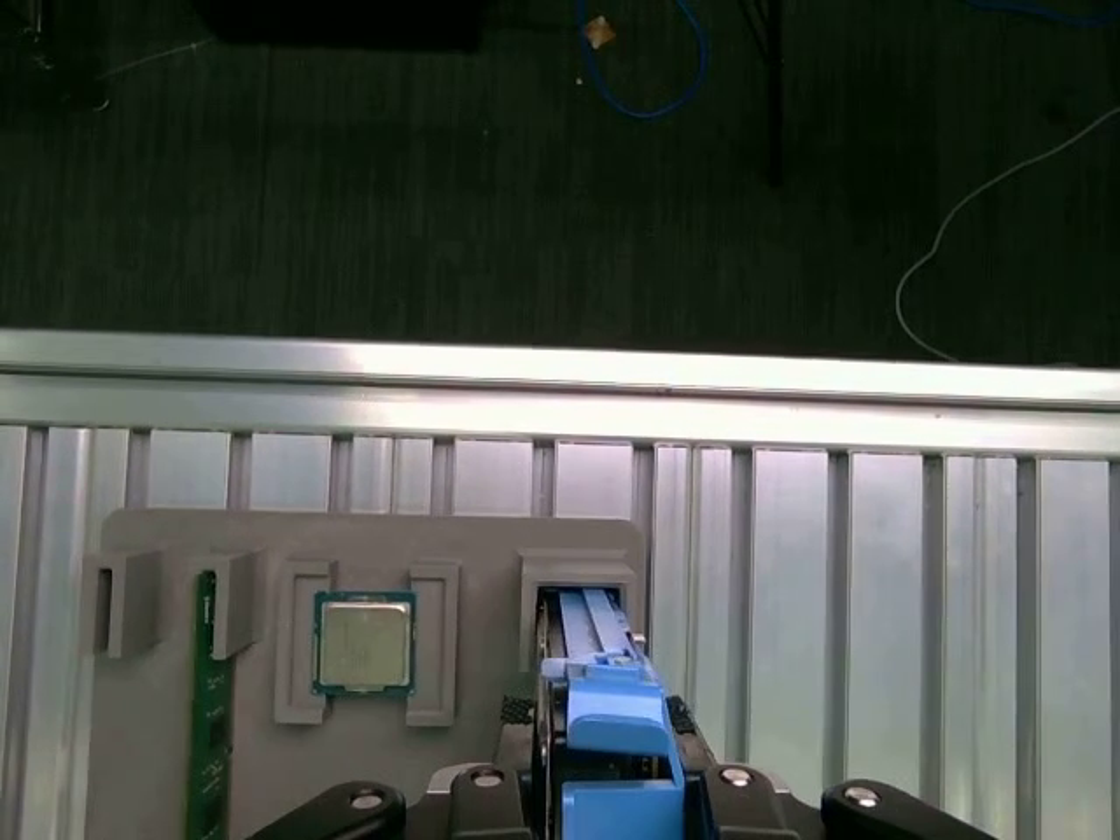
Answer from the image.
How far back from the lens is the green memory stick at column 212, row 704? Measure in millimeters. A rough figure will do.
242 millimetres

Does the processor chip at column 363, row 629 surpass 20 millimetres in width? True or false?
true

